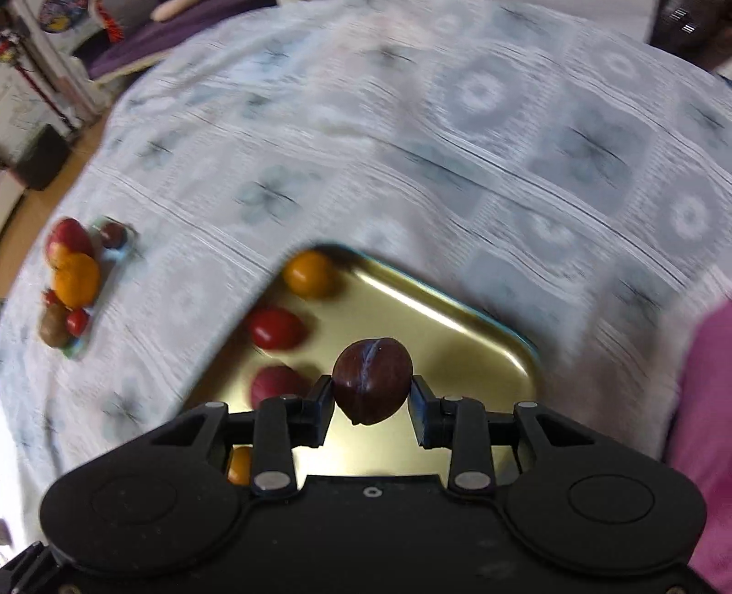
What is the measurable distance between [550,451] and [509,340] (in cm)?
15.3

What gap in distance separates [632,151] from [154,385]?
1.640 ft

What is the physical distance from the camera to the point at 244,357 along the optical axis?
250 mm

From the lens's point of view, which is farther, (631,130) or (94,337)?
(94,337)

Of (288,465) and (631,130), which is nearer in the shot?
(288,465)

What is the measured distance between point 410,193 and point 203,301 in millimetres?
209

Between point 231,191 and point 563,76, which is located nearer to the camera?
point 563,76

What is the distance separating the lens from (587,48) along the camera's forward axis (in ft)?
0.787

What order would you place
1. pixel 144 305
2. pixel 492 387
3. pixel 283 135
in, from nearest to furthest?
pixel 492 387 → pixel 144 305 → pixel 283 135

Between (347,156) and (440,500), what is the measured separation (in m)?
0.321

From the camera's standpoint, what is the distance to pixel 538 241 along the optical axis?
295 millimetres

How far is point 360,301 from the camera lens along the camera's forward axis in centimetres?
25.7

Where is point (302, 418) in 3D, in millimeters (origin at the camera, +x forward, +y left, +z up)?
(95, 22, -35)

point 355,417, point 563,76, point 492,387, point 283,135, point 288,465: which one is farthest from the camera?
point 283,135

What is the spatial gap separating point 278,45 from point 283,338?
0.488 meters

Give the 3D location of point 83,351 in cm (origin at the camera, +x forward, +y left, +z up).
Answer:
(29.7, 35.3, -6.1)

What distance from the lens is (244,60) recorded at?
44.9 cm

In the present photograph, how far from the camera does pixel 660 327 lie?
0.237 m

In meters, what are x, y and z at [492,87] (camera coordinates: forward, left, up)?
(0.275, -0.116, 0.211)

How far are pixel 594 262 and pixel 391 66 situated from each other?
0.293m

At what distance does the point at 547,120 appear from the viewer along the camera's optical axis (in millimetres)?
259

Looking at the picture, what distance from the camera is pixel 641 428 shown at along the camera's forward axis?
0.679ft

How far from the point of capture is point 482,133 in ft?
0.977
